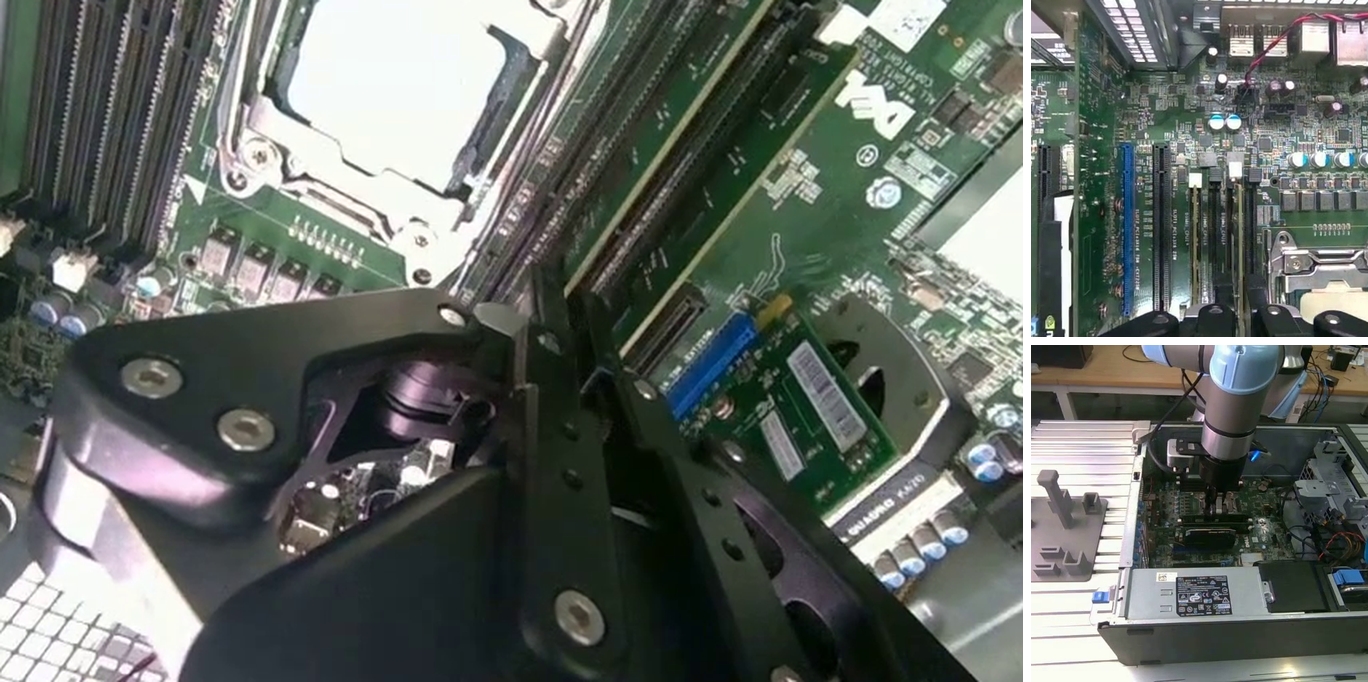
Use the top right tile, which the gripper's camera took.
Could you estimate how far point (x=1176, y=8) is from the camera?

15.4 centimeters

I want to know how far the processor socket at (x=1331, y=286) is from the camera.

18.0 centimeters

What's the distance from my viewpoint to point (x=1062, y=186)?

18.7 centimeters

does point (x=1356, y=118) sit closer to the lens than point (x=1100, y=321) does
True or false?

false

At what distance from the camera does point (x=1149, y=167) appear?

18.8 centimeters

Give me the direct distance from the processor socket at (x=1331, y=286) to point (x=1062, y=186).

15.8 centimeters

